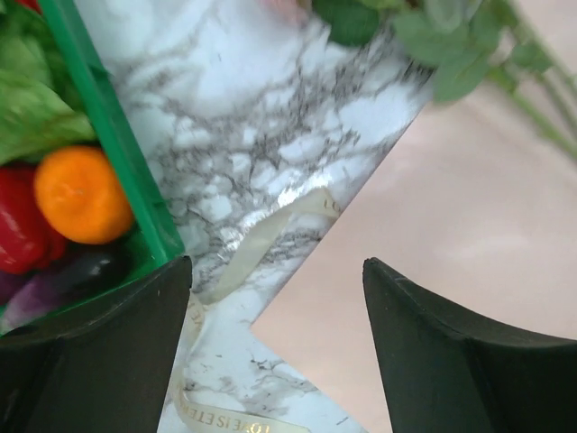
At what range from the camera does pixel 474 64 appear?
0.248 m

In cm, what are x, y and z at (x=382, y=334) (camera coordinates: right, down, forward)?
(3.1, 3.8, 11.9)

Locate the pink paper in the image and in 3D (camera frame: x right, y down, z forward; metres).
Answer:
(469,234), at (0.147, 0.012, 0.289)

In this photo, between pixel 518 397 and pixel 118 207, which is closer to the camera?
pixel 518 397

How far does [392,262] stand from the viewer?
0.300m

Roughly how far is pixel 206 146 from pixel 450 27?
0.692 feet

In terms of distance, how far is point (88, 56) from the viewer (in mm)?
294

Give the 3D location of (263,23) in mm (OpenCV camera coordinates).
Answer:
(-23, -168, 300)

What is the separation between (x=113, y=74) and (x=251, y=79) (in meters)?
0.131

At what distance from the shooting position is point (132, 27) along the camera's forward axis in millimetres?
317

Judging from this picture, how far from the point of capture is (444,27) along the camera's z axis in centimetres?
23.9

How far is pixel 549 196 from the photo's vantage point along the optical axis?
10.89 inches

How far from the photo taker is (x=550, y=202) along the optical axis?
277 mm

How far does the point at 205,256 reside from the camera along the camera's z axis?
1.065 feet

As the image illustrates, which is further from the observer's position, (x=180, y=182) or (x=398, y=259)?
(x=180, y=182)

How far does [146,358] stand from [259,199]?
0.218m

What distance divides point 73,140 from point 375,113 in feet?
0.798

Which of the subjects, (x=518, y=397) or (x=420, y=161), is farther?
(x=420, y=161)
